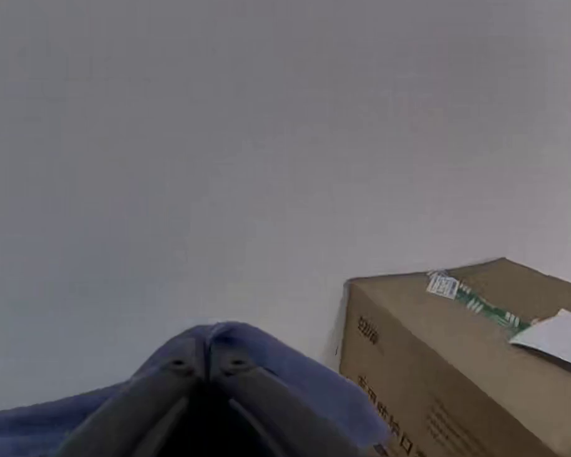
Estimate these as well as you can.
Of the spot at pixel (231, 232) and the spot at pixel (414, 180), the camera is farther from the spot at pixel (414, 180).
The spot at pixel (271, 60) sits 64.5 cm from the camera.
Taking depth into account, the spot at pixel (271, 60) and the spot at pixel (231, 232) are 35.2 cm apart.
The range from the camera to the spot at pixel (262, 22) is 62.2 cm.
